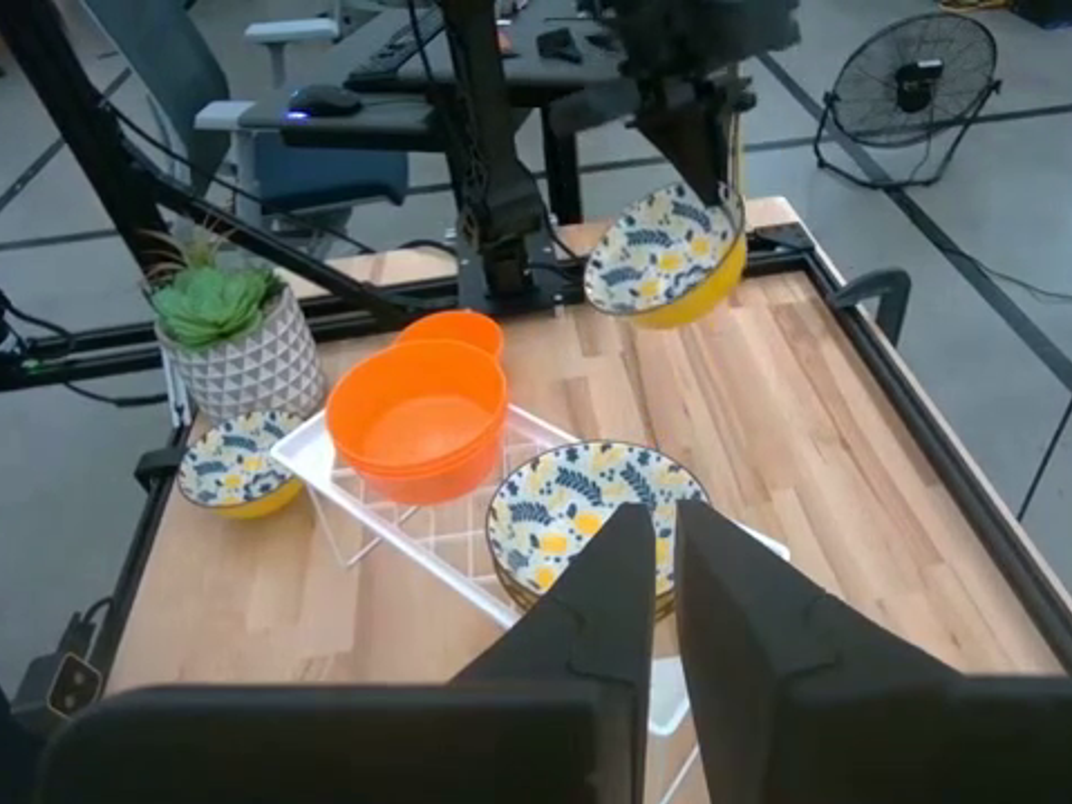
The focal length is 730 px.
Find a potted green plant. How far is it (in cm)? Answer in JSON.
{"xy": [231, 325], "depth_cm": 67.3}
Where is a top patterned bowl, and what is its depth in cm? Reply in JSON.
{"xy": [560, 496], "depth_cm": 43.1}
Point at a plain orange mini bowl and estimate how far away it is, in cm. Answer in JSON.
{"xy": [415, 415], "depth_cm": 52.4}
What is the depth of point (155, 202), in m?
0.717
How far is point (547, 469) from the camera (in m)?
0.424
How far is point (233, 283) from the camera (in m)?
0.684
